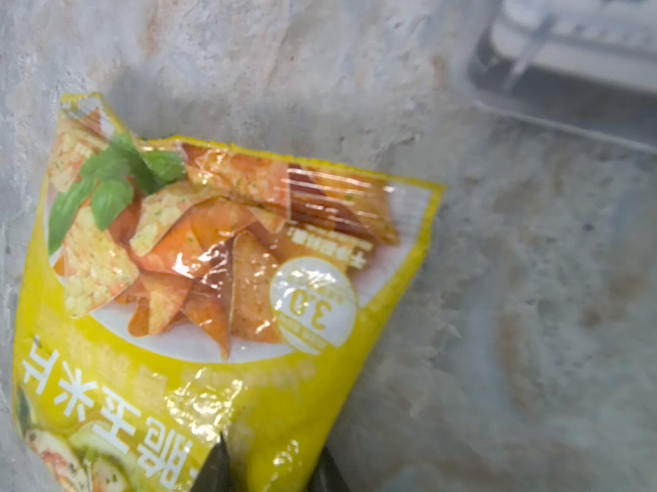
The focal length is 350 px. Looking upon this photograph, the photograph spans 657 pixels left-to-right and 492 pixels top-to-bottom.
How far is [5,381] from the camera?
159 millimetres

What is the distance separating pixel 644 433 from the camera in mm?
75

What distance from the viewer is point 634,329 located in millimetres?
76

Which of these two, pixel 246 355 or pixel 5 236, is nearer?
pixel 246 355

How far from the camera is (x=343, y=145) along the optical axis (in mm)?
96

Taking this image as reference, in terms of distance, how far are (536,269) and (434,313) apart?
2.2cm

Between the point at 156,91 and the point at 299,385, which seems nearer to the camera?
the point at 299,385

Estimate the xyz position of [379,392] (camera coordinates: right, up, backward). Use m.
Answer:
(0.012, -0.036, -0.091)

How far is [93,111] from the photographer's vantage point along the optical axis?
10.0cm

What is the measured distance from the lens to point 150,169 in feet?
0.31

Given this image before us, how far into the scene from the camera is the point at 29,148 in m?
0.15

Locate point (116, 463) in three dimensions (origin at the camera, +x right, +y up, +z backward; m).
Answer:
(-0.058, -0.057, -0.084)

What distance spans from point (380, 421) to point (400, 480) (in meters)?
0.01

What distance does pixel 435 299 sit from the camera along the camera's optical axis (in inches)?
3.44

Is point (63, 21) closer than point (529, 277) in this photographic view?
No

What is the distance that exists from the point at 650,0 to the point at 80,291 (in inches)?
4.99

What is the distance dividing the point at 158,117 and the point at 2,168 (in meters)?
0.12

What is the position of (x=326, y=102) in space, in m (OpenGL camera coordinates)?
(-0.001, 0.036, -0.098)

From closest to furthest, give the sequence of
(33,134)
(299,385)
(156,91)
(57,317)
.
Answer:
(299,385)
(57,317)
(156,91)
(33,134)

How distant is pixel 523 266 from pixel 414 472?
0.174 ft

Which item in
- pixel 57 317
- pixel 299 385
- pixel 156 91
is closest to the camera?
pixel 299 385

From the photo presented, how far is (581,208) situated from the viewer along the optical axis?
79 millimetres

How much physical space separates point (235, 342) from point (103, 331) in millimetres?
43
